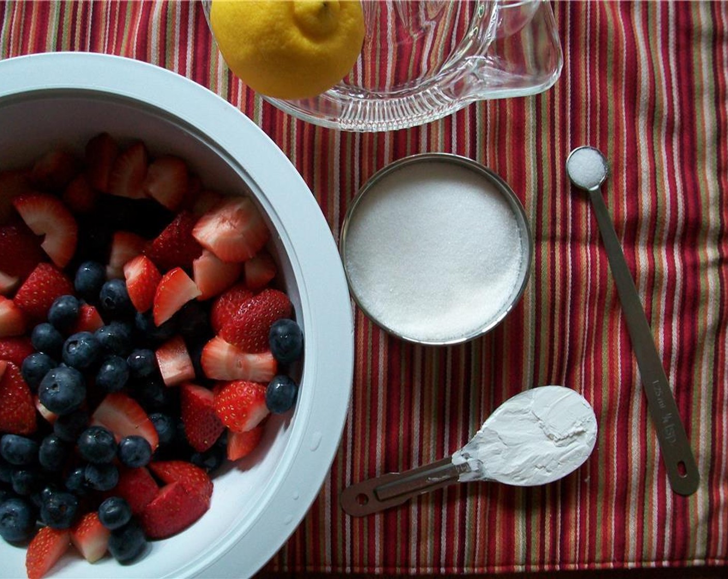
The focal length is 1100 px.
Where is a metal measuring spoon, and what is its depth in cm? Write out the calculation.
Pixel: (639, 330)
Edge pixels: (581, 149), (688, 493)
Apparent size = sqrt((688 - 581)^2 + (493 - 149)^2) = 360 px
Actual size: about 13.7 cm
Depth = focal length * actual size / apparent size = 1100 * 13.7 / 360 = 41.9 cm
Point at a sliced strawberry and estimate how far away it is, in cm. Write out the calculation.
Pixel: (232, 229)
Edge pixels: (192, 232), (267, 227)
Apparent size = sqrt((267 - 192)^2 + (232 - 227)^2) = 75 px
Actual size: about 2.5 cm
Depth = focal length * actual size / apparent size = 1100 * 2.5 / 75 = 36.7 cm
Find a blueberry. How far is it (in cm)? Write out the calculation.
Pixel: (62, 390)
Edge pixels: (46, 407), (78, 371)
Apparent size = sqrt((78 - 46)^2 + (407 - 371)^2) = 48 px
Actual size: about 1.5 cm
Depth = focal length * actual size / apparent size = 1100 * 1.5 / 48 = 34.4 cm
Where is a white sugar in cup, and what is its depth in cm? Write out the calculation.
Pixel: (437, 249)
Edge pixels: (380, 170), (492, 328)
Apparent size = sqrt((492 - 380)^2 + (328 - 170)^2) = 194 px
Actual size: about 7.0 cm
Depth = focal length * actual size / apparent size = 1100 * 7.0 / 194 = 39.7 cm
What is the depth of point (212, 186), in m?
0.374
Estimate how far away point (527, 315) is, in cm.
41.3
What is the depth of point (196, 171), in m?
0.373
